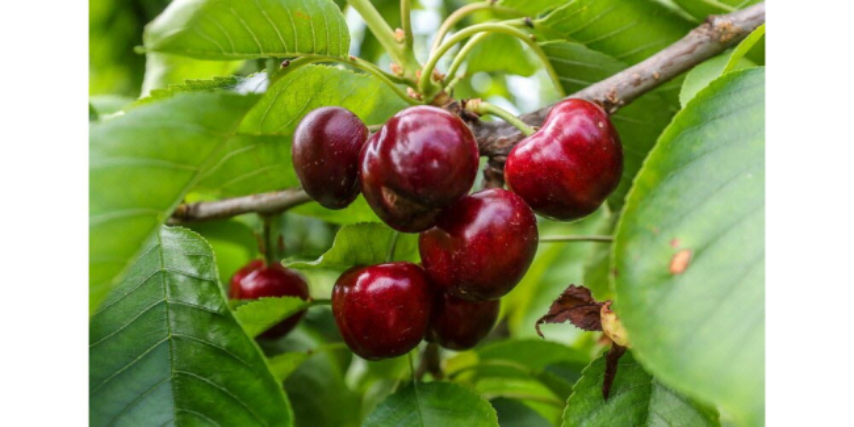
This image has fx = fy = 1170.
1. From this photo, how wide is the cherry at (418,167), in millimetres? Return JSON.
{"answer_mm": 24}
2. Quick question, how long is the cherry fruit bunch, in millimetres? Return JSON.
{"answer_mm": 82}
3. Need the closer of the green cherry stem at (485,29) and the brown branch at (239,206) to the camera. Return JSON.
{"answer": "green cherry stem"}
